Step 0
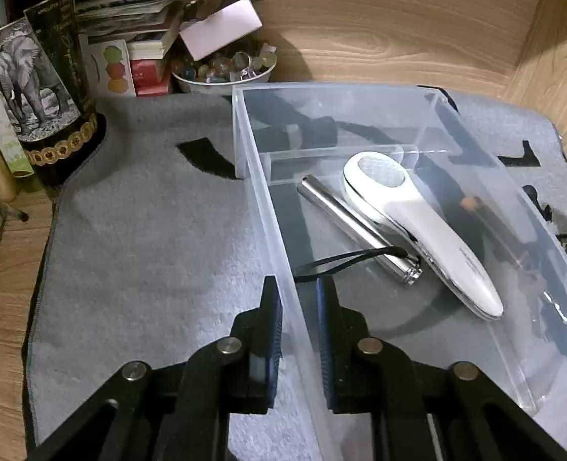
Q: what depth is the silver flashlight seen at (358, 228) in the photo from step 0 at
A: 0.198 m.
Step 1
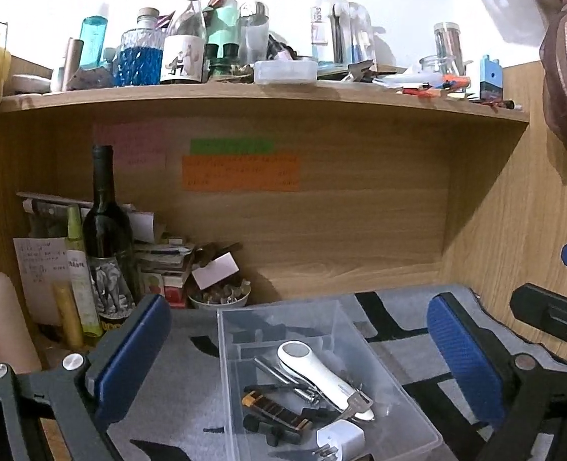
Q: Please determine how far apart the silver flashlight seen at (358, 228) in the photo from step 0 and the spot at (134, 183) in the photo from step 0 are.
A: 0.169 m.
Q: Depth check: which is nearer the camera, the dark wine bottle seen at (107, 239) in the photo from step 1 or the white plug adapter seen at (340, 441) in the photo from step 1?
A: The white plug adapter.
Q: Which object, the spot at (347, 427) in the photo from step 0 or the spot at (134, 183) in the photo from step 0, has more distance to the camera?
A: The spot at (134, 183) in the photo from step 0.
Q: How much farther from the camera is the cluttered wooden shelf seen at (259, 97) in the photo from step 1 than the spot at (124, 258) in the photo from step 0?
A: 0.116 m.
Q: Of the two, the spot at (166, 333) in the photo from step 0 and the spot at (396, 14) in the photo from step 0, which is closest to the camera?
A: The spot at (166, 333) in the photo from step 0.
